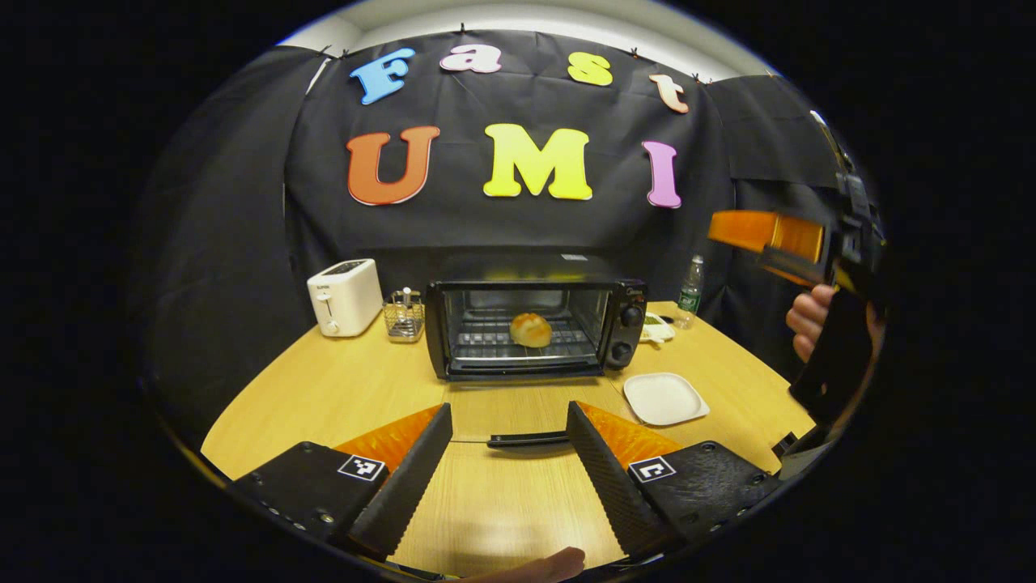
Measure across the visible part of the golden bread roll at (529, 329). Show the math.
Physical span ~ 6.6 cm
Endpoints: (510, 327), (550, 333)
Apparent span = sqrt((550 - 510)**2 + (333 - 327)**2) = 40 px
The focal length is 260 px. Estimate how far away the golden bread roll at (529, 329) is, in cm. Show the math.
Depth = focal length * physical span / apparent span = 260 * 6.6 / 40 = 42.9 cm
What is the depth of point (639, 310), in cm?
34.4
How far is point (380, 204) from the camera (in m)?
0.636
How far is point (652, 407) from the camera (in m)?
0.316
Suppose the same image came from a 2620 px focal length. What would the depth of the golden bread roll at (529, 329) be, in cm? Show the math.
Depth = focal length * physical span / apparent span = 2620 * 6.6 / 40 = 432.3 cm
